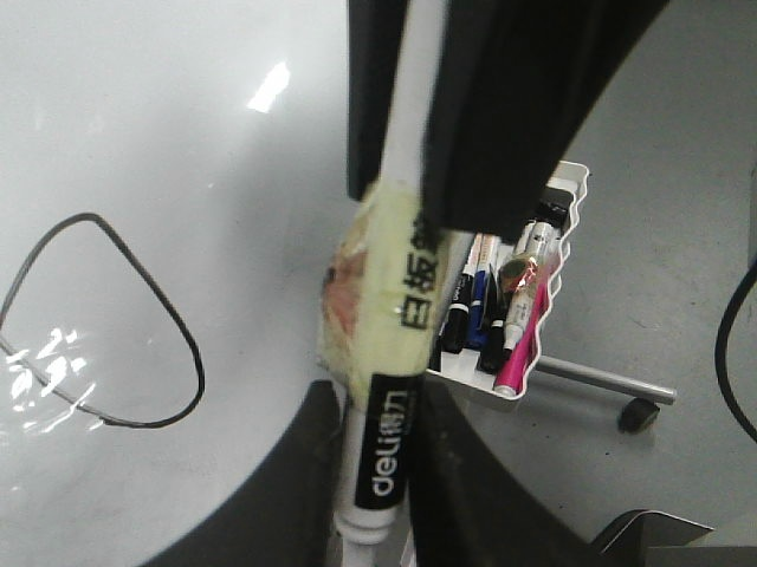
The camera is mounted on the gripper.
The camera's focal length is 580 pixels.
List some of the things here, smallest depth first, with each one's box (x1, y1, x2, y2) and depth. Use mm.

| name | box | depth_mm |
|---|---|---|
| pink marker | [493, 281, 546, 397] | 406 |
| white plastic basket | [428, 161, 589, 410] | 421 |
| blue marker | [466, 235, 500, 350] | 456 |
| black caster wheel | [617, 398, 660, 434] | 1118 |

